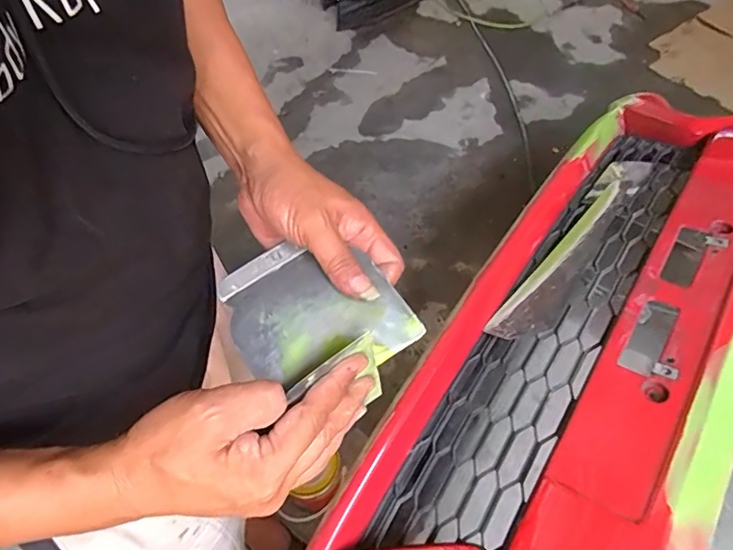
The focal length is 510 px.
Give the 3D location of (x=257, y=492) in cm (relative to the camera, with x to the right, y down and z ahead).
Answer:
(-6.0, 12.0, 28.3)

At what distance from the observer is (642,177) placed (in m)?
0.80

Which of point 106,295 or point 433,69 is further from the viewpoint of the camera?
point 433,69

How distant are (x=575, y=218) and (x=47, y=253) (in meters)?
0.74

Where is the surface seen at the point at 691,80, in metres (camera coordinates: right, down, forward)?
(1.307, -0.780, 2.068)

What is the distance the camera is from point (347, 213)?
381 millimetres

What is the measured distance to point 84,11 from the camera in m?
0.26

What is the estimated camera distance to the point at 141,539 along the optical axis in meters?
0.53

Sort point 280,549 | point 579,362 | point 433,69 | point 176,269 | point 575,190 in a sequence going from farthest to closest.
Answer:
point 433,69, point 280,549, point 575,190, point 579,362, point 176,269

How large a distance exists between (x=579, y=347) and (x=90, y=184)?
0.54 metres

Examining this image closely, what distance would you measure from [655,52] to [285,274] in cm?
242.4

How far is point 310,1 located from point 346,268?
2.59 m

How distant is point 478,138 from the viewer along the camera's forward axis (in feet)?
6.67

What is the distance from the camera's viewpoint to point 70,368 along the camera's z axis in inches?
13.29

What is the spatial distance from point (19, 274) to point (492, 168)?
1.87 m

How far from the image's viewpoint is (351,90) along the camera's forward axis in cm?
225.0

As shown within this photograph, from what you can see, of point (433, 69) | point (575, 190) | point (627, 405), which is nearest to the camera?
point (627, 405)

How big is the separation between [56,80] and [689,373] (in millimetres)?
593

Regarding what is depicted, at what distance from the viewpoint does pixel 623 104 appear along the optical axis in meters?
0.95

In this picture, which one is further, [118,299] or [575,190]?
[575,190]

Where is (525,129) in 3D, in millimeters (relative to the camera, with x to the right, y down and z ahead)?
(642, -587, 2080)

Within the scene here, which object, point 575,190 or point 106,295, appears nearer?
point 106,295

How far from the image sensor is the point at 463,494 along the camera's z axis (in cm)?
55.9
